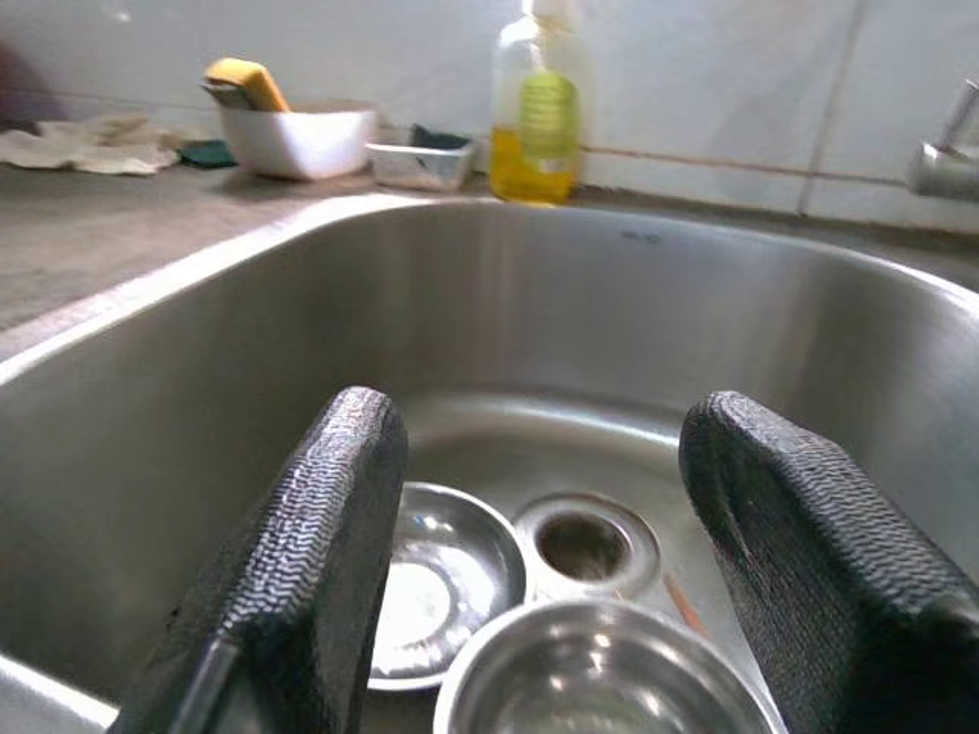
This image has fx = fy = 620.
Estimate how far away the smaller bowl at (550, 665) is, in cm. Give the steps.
Real size ≈ 13.9 cm
Opposite edges: (452, 665), (731, 665)
Size in the image = 731 - 452 = 279 px
Depth = focal length * real size / size in the image = 620 * 13.9 / 279 = 30.9 cm
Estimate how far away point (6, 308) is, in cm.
26.5
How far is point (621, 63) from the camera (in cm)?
47.3
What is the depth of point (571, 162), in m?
0.474
